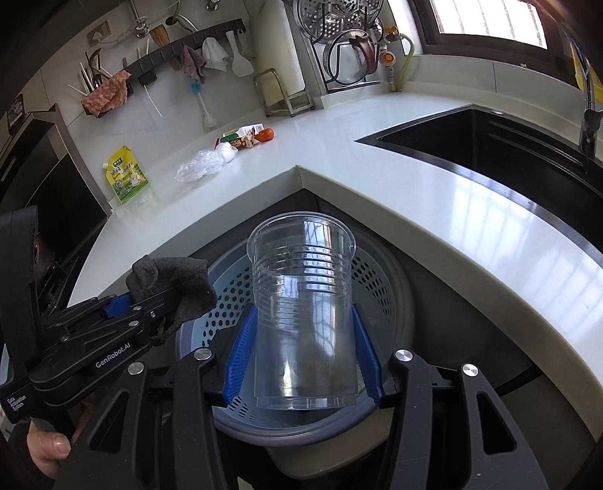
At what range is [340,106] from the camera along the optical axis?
548 mm

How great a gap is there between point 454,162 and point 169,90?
867 mm

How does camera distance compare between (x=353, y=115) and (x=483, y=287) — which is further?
(x=353, y=115)

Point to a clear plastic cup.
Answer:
[303,302]

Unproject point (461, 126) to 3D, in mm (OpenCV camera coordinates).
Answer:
(350, -289, 363)

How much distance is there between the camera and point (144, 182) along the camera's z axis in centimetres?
63.2

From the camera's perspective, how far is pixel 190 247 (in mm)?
281

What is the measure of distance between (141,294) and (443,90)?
2.711 ft

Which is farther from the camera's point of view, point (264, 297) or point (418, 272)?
point (418, 272)

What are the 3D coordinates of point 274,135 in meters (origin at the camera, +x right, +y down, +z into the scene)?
(-0.063, -0.272, 0.466)

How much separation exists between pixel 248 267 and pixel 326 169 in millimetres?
179

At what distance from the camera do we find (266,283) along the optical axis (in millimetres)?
115

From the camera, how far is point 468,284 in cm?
12.9

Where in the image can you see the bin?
(392, 298)

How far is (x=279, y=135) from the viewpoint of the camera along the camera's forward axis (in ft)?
1.491

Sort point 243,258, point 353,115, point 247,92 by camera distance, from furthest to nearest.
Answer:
point 247,92 > point 353,115 > point 243,258

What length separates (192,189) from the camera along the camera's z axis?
0.369 m

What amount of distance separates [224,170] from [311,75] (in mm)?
417

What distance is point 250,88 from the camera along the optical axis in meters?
0.654
